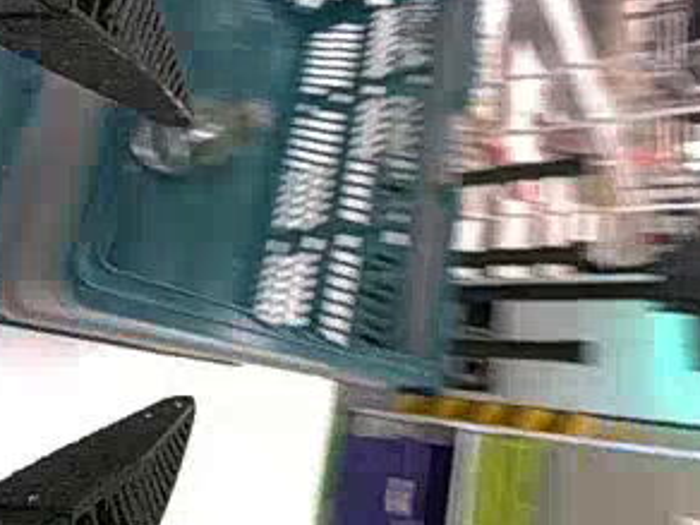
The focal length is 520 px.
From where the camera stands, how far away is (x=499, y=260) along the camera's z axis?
1.737 metres

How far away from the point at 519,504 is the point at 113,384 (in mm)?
1529

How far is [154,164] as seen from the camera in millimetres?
489

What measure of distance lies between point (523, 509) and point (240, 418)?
1.374 m

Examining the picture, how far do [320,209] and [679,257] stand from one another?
106.3 cm

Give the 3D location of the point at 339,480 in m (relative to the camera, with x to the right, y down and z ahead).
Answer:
(-0.040, 0.880, 2.115)

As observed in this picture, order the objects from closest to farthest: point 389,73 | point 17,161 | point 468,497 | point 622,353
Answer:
1. point 17,161
2. point 389,73
3. point 468,497
4. point 622,353

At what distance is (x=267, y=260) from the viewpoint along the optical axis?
582 mm

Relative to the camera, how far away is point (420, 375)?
1.315 feet

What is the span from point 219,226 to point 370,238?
6.53 inches

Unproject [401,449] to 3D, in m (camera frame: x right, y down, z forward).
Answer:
(0.198, 0.712, 1.972)

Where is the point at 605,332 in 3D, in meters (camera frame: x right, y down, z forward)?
(1.017, 0.278, 1.980)

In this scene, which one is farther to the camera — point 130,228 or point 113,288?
point 130,228

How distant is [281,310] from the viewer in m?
0.544

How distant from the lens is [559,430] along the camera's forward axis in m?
1.887

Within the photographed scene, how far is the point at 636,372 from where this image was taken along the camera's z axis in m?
1.858

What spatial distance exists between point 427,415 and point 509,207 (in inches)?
50.25

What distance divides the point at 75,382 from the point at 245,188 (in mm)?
250

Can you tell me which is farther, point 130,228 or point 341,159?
point 341,159

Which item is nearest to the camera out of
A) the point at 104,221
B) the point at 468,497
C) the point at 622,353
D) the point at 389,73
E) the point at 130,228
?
the point at 104,221

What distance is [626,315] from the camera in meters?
1.950

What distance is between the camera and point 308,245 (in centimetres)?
54.9

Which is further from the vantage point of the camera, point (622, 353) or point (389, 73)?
point (622, 353)
